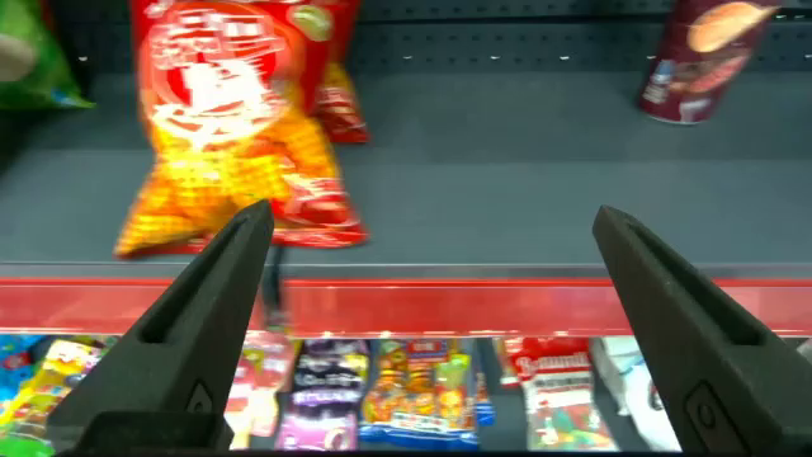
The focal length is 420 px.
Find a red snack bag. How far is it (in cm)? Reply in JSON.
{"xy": [229, 127], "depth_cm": 20.7}
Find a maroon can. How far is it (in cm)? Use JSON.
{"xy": [690, 64], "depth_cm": 29.4}
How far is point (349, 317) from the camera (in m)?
0.224
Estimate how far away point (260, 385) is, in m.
0.500
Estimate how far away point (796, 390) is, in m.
0.069
